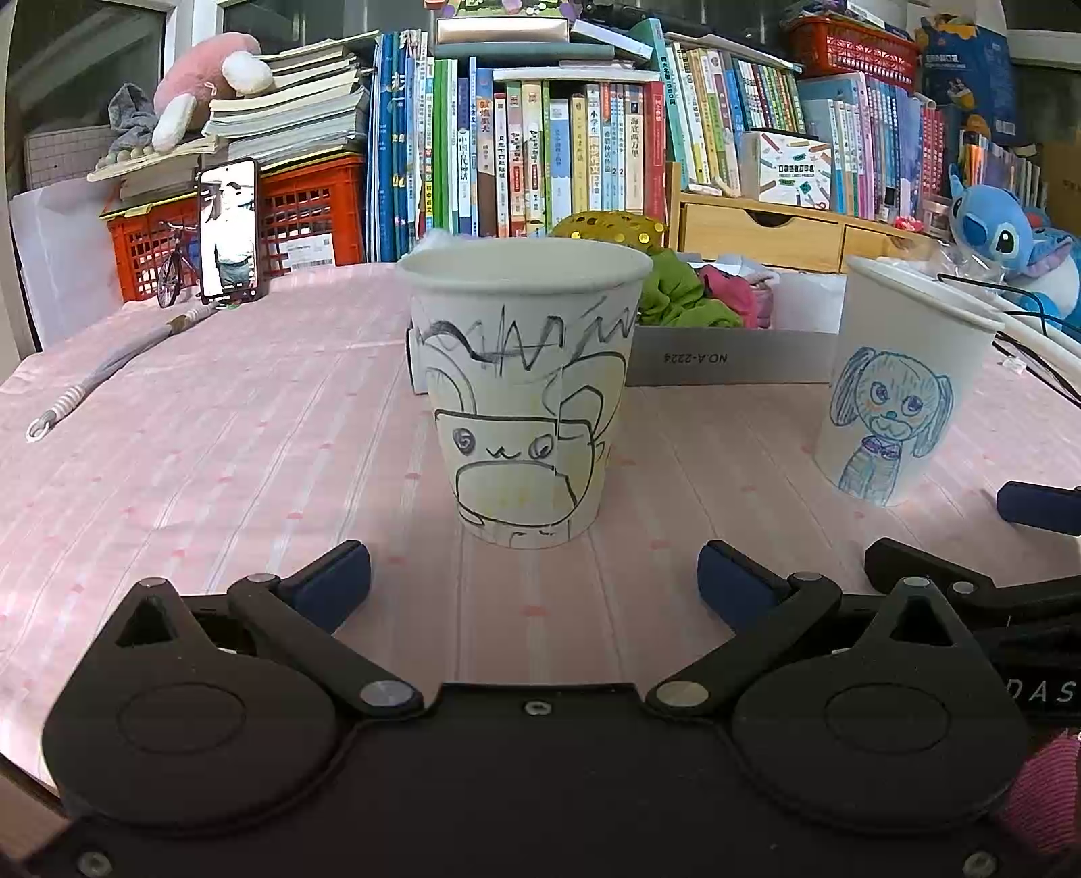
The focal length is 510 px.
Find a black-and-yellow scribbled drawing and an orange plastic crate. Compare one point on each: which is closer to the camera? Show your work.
Black-and-yellow scribbled drawing: at (524, 392), depth ≈ 13.0 cm
Orange plastic crate: at (311, 217), depth ≈ 50.1 cm
Depths: 13.0 < 50.1
Closer to the camera: black-and-yellow scribbled drawing
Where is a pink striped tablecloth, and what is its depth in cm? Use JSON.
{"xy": [203, 440], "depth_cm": 21.8}
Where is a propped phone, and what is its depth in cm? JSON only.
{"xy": [228, 230], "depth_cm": 44.3}
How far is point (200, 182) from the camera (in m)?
0.42
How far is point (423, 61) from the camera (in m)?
0.45
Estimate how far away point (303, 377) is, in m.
0.28
